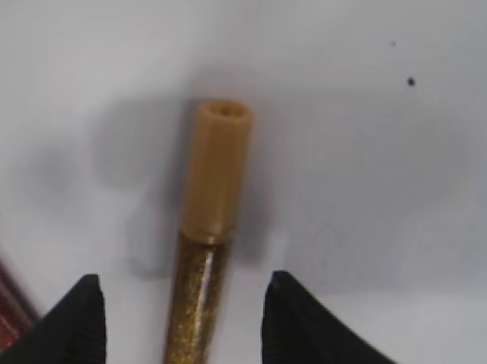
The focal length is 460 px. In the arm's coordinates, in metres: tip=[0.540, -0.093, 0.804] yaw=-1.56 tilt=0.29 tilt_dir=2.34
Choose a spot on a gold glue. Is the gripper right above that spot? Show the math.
Gold glue: pixel (207, 264)
Going straight down, the gripper lands at: (181, 283)
Offset right in the image ≈ 0.006 m
Offset up in the image ≈ 0.008 m
Image right, in the arm's axes = (cos(yaw), sin(yaw)) = (cos(-1.56), sin(-1.56)) = (0.011, -1.000)
Image up, in the arm's axes = (-sin(yaw), cos(yaw)) = (1.000, 0.011)
Move = offset right · image right + offset up · image up = 0.006 · (0.011, -1.000) + 0.008 · (1.000, 0.011) = (0.008, -0.006) m
Target = tip + move = (0.540, -0.093) + (0.008, -0.006) = (0.548, -0.099) m
Length of the move = √(0.008² + (-0.006)²) = 0.010 m
Lined up (within 0.02 m)? 0.010 < 0.02, so yes
